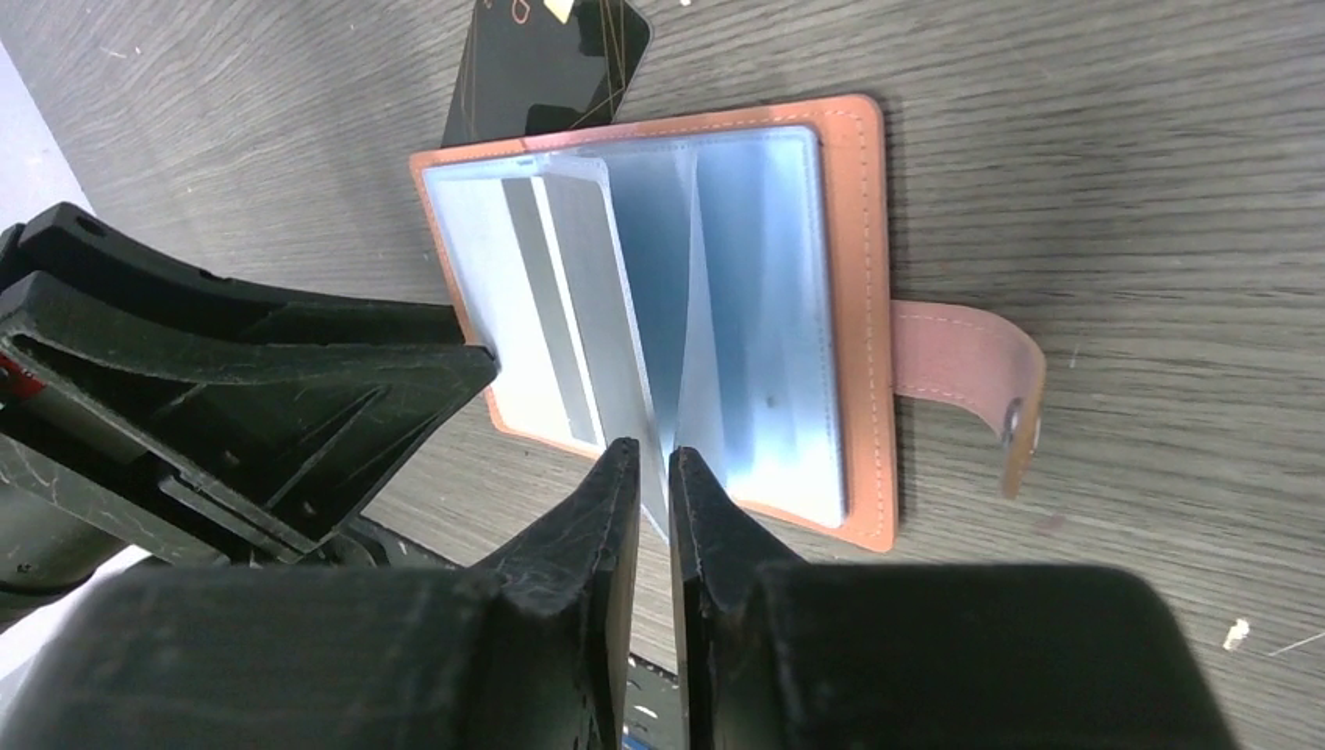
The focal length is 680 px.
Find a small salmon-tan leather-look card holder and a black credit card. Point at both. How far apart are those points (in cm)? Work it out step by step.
Small salmon-tan leather-look card holder: pixel (664, 246), depth ≈ 16.2 cm
Black credit card: pixel (544, 77), depth ≈ 17.5 cm
Offset across the image ≈ 5.6 cm
Depth offset = 17.5 - 16.2 = 1.3 cm
Distance = √(offset across the image² + depth offset²) = √(5.6² + 1.3²) = 5.7 cm
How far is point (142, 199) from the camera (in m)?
0.454
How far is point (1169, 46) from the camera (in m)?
0.096
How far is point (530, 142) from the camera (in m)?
0.185
